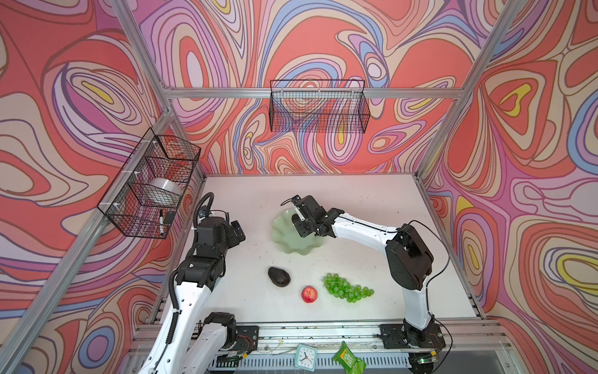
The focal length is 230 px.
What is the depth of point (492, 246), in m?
0.797
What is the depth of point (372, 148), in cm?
116.8
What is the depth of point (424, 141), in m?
1.136
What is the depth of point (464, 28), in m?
0.783
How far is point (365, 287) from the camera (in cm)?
85.6
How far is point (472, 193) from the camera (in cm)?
89.3
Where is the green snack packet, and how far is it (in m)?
(344, 353), 0.708 m
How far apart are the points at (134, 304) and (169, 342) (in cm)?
48.1
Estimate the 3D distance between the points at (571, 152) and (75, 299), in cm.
129.3
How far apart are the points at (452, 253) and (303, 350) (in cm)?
75.8
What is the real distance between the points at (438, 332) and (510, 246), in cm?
36.5
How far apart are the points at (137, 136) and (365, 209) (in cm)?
97.2
